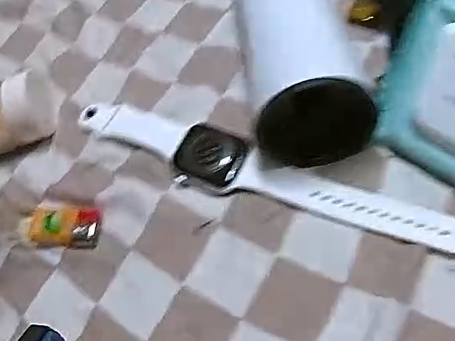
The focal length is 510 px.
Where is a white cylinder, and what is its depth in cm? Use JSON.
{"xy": [320, 64], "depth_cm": 24.1}
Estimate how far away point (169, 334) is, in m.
0.26
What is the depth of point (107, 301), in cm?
27.0
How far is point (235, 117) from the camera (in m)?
0.31
